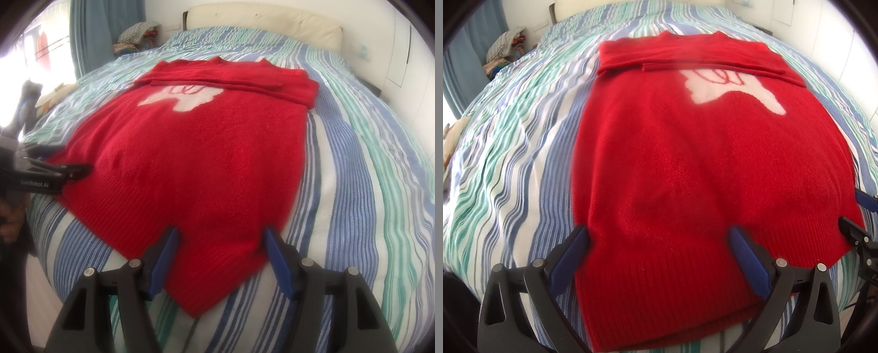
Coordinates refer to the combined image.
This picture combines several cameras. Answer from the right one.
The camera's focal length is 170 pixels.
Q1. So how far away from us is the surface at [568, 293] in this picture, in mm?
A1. 75

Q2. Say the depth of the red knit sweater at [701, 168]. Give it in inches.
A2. 4.3

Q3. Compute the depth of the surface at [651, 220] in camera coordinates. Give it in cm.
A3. 9.5

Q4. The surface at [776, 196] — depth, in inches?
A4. 3.7

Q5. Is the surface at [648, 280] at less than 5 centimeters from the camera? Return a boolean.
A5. false

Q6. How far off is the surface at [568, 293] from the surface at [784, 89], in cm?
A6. 32.0

